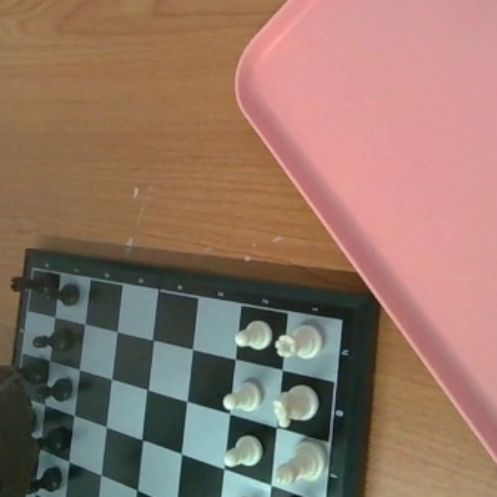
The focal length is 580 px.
Seen from the wrist camera, the black pawn at (62, 389) is offset from the fingertips by six inches left.
To be in line with the tray at (496, 90), the fingertips should slide four inches right.
Lining my fingers up with the board at (154, 361) takes a sideways move of three inches left.
In the pointing direction, the distance still to close between the jaws and the black pawn at (62, 389) is nine inches.
